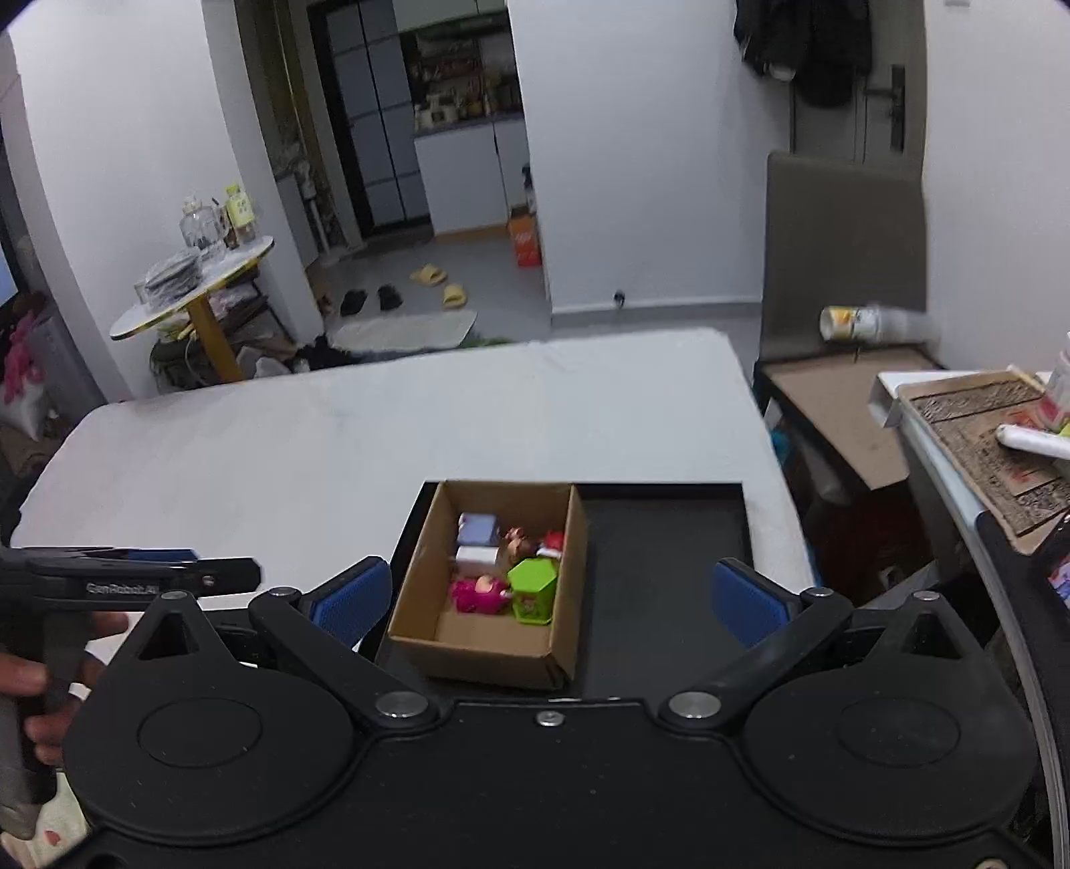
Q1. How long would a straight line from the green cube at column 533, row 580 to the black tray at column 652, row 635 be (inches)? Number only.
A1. 5.5

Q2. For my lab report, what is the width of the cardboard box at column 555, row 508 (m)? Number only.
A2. 0.184

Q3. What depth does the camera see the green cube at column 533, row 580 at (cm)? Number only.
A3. 49.5

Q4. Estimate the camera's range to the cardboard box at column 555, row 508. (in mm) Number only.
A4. 549

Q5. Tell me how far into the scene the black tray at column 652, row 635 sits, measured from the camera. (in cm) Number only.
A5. 49.4

